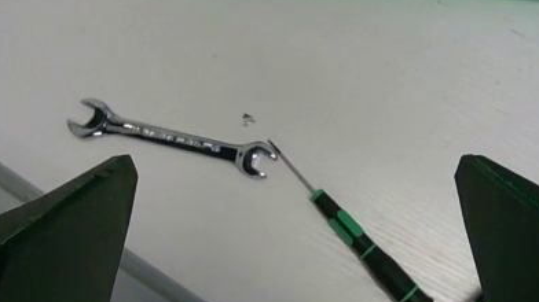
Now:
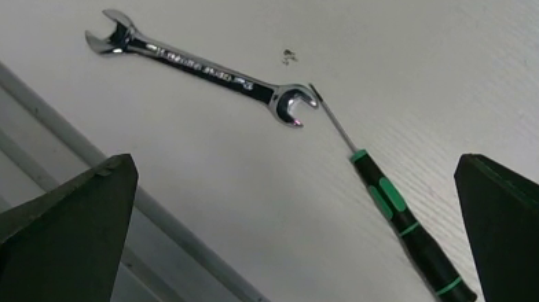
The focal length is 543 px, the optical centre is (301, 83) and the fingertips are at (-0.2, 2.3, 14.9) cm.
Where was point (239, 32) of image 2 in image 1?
[203, 104]
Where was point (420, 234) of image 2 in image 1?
[377, 254]
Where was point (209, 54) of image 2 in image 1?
[179, 126]
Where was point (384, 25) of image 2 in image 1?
[324, 83]
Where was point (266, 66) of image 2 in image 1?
[229, 130]
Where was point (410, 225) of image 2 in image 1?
[368, 248]
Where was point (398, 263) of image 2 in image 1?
[362, 283]
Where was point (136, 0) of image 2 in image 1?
[108, 89]
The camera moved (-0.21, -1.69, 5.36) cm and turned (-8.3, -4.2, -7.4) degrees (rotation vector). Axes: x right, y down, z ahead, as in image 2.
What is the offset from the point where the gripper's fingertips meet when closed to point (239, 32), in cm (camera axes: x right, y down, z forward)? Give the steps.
In image 1: (203, 104)
Lens distortion: small
Corrected for the turn = (203, 104) rotated by (8.3, 4.2, 7.4) degrees = (246, 15)
Disparity in y = 15 - 32 = -17 px
Pixels from centre = 15 - 83 = -68 px
Depth = (focal length * move down - pixels from centre * move ahead) / disparity = (543 * (-1.69) - (-68) * 5.36) / (-17) = (-917.67 - (-364.48)) / (-17) = -553.19 / (-17) = 32.5 cm
Right of the camera = (x - centre x) * depth / focal length = (239 - 301) * 32.5 / 543 = -3.7 cm
Down from the camera = (y - centre y) * depth / focal length = (32 - 83) * 32.5 / 543 = -3.1 cm
Offset = (right, down, depth) - fingertips = (-3.7, -3.1, 32.5) - (-0.2, 2.3, 14.9) = (-3.5, -5.4, 17.6) cm
Is that point where the fingertips would close? no
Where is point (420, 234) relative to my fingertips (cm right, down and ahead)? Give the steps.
In image 1: (377, 254)
Lens distortion: small
Corrected for the turn = (377, 254) rotated by (8.3, 4.2, 7.4) degrees = (397, 183)
Disparity in y = 183 - 234 = -51 px
Pixels from centre = 183 - 83 = 100 px
Depth = (focal length * move down - pixels from centre * move ahead) / disparity = (543 * (-1.69) - 100 * 5.36) / (-51) = (-917.67 - 536) / (-51) = -1453.67 / (-51) = 28.5 cm
Right of the camera = (x - centre x) * depth / focal length = (420 - 301) * 28.5 / 543 = 6.2 cm
Down from the camera = (y - centre y) * depth / focal length = (234 - 83) * 28.5 / 543 = 7.9 cm
Offset = (right, down, depth) - fingertips = (6.2, 7.9, 28.5) - (-0.2, 2.3, 14.9) = (6.4, 5.6, 13.6) cm
Is that point where the fingertips would close? no
